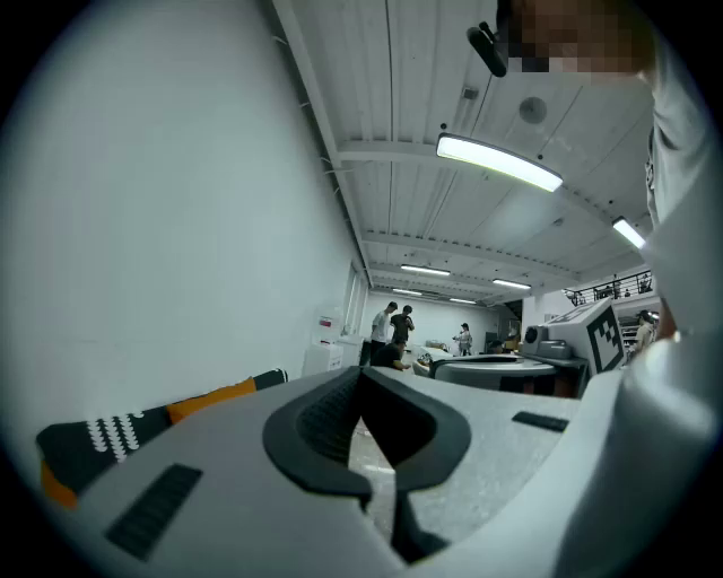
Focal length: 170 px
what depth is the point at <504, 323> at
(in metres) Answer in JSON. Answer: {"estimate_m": 4.73}
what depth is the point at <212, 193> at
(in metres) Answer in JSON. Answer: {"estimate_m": 0.61}
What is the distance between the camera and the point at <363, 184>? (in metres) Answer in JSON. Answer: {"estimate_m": 2.19}
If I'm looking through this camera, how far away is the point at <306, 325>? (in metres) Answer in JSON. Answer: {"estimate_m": 1.90}
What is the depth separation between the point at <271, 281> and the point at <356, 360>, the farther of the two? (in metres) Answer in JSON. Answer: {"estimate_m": 1.76}
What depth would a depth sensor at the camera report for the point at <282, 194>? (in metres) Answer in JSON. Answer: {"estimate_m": 1.14}
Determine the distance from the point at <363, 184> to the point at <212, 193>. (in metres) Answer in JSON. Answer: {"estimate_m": 2.00}
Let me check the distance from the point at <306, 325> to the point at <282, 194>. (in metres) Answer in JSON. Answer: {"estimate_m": 1.38}
